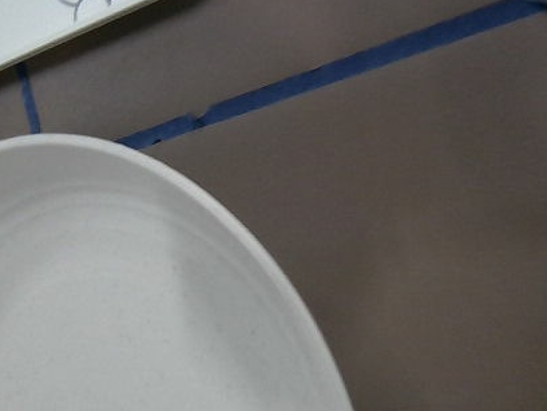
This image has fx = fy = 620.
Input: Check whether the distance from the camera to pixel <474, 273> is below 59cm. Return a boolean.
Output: True
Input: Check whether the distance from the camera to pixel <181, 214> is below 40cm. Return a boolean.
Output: True
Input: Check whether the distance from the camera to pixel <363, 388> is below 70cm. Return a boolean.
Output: True
